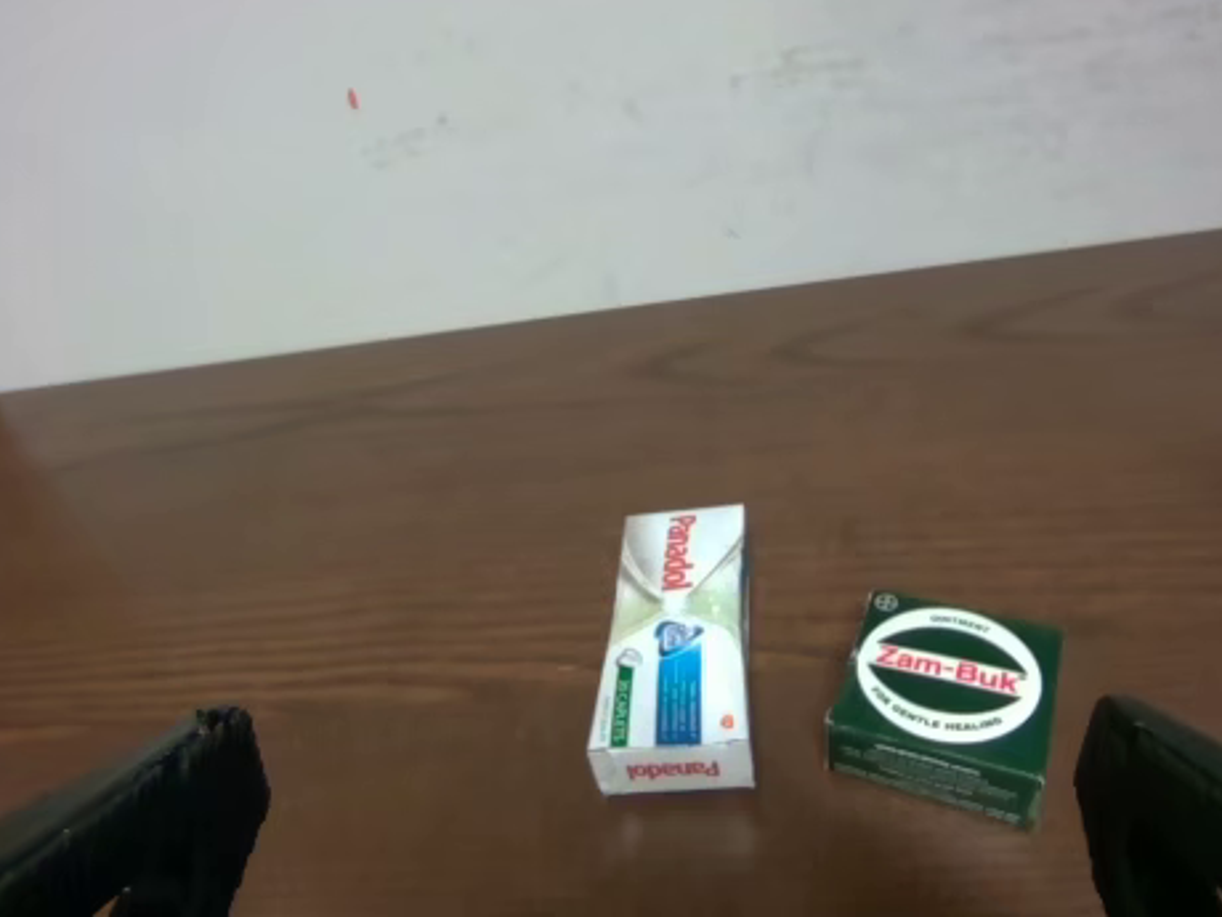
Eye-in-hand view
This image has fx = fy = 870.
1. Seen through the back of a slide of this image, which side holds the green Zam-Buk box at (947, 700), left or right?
left
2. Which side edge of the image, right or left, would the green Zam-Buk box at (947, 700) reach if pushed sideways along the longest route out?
left
